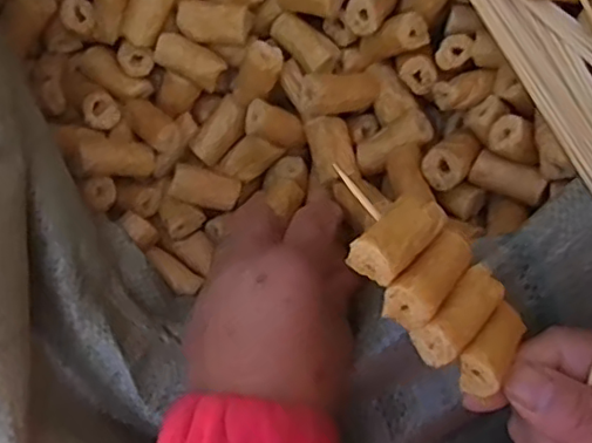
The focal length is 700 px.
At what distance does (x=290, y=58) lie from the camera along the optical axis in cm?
39.6

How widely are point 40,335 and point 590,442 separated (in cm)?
25.6

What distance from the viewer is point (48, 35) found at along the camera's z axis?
431 mm

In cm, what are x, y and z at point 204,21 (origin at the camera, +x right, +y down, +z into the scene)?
(-5.0, -11.0, 39.1)

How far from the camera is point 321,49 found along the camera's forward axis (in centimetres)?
37.5

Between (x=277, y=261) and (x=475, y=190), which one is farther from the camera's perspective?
(x=475, y=190)

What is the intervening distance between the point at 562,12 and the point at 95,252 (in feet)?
0.841

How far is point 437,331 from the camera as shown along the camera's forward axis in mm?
249

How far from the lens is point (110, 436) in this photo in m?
0.349

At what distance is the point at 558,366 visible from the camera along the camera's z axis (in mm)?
264

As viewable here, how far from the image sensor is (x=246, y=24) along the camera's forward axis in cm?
39.7

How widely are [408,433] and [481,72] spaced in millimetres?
185

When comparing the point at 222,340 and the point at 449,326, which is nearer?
the point at 449,326

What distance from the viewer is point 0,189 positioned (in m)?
0.304

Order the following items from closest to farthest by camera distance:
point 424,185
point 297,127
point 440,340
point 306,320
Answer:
point 440,340, point 306,320, point 424,185, point 297,127

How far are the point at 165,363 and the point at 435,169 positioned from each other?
166 mm

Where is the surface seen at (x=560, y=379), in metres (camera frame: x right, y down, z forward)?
(0.101, 0.060, 0.260)

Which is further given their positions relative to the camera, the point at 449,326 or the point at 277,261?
the point at 277,261

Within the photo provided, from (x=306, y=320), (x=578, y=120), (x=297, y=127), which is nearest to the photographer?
(x=306, y=320)

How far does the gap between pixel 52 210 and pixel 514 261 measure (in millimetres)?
217

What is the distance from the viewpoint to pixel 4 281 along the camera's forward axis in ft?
0.959

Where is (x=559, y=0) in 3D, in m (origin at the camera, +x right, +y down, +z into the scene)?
(0.126, -0.105, 0.328)

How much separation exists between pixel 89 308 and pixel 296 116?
15.4 cm
